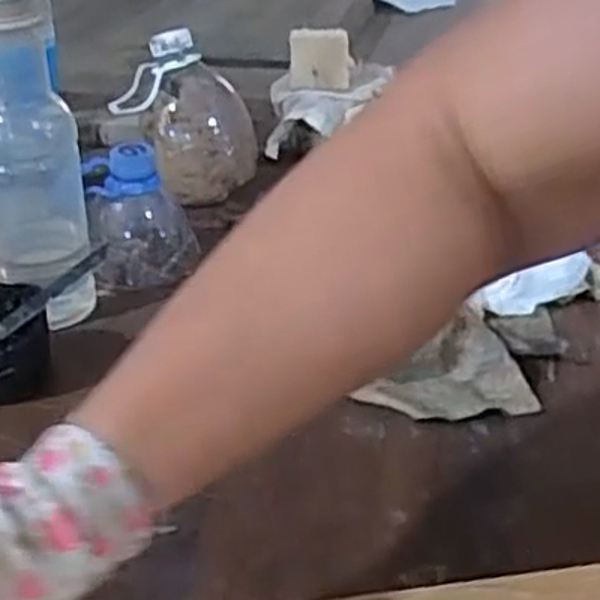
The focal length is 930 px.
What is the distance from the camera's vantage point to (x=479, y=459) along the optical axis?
494mm

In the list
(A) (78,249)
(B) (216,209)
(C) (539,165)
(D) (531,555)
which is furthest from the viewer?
(B) (216,209)

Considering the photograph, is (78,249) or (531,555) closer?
(531,555)

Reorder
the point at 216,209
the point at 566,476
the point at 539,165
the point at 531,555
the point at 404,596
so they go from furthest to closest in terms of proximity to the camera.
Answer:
the point at 216,209 > the point at 566,476 > the point at 531,555 > the point at 404,596 > the point at 539,165

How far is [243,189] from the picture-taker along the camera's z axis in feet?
2.423

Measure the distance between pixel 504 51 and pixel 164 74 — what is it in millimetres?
413

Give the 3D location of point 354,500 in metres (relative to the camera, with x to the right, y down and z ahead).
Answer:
(0.025, 0.096, 0.456)

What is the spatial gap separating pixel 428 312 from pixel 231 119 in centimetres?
40.7

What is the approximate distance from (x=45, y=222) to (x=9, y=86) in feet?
0.347

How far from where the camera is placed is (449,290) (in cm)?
34.2

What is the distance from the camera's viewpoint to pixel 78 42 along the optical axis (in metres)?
1.421

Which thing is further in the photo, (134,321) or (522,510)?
(134,321)

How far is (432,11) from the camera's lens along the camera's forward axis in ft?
4.744

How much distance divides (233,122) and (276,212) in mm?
393

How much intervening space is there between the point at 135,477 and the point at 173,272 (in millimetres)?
375

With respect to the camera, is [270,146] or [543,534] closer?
[543,534]

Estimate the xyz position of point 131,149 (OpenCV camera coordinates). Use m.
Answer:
(-0.114, -0.102, 0.619)

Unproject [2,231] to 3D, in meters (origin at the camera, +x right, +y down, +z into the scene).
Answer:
(-0.199, -0.046, 0.600)

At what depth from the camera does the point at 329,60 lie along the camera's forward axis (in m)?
0.767

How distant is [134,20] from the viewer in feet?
4.979

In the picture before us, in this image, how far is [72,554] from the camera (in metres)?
0.263

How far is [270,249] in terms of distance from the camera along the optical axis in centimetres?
32.8

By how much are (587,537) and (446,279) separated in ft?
0.559
